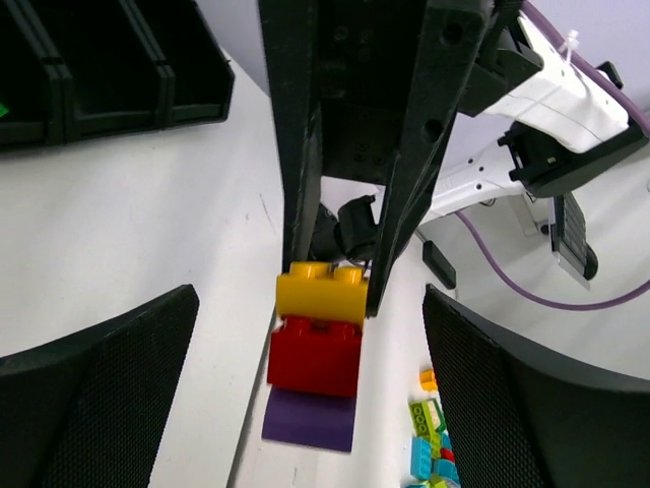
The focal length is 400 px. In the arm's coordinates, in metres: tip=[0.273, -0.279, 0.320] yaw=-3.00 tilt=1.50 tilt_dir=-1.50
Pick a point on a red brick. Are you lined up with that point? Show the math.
Red brick: pixel (315, 356)
Going straight down, the gripper lands at: (307, 293)
Offset right in the image: about 0.003 m
Offset up in the image: about -0.024 m
Image right, in the arm's axes = (cos(yaw), sin(yaw)) = (cos(-3.00), sin(-3.00)) = (-0.990, -0.141)
Image up, in the arm's axes = (-sin(yaw), cos(yaw)) = (0.141, -0.990)
Move = offset right * image right + offset up * image up = 0.003 * (-0.990, -0.141) + (-0.024) * (0.141, -0.990) = (-0.006, 0.023) m
Target = tip + move = (0.273, -0.279) + (-0.006, 0.023) = (0.267, -0.256) m
Distance to move = sqrt((-0.006)^2 + 0.023^2) = 0.024 m
Lined up (within 0.02 m)? 0.024 >= 0.02, so no
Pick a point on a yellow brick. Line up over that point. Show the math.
Yellow brick: pixel (323, 289)
Going straight down, the gripper lands at: (307, 293)
Offset right in the image: about -0.003 m
Offset up in the image: about -0.003 m
Image right, in the arm's axes = (cos(yaw), sin(yaw)) = (cos(-3.00), sin(-3.00)) = (-0.990, -0.141)
Image up, in the arm's axes = (-sin(yaw), cos(yaw)) = (0.141, -0.990)
Move = offset right * image right + offset up * image up = -0.003 * (-0.990, -0.141) + (-0.003) * (0.141, -0.990) = (0.003, 0.003) m
Target = tip + move = (0.273, -0.279) + (0.003, 0.003) = (0.276, -0.276) m
Distance to move = sqrt(0.003^2 + 0.003^2) = 0.004 m
Already lined up (within 0.02 m)? 0.004 < 0.02, so yes
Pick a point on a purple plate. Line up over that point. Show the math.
Purple plate: pixel (310, 418)
Going straight down, the gripper lands at: (307, 293)
Offset right in the image: about 0.010 m
Offset up in the image: about -0.042 m
Image right, in the arm's axes = (cos(yaw), sin(yaw)) = (cos(-3.00), sin(-3.00)) = (-0.990, -0.141)
Image up, in the arm's axes = (-sin(yaw), cos(yaw)) = (0.141, -0.990)
Move = offset right * image right + offset up * image up = 0.010 * (-0.990, -0.141) + (-0.042) * (0.141, -0.990) = (-0.016, 0.040) m
Target = tip + move = (0.273, -0.279) + (-0.016, 0.040) = (0.257, -0.239) m
Distance to move = sqrt((-0.016)^2 + 0.040^2) = 0.043 m
Already lined up (within 0.02 m)? 0.043 >= 0.02, so no
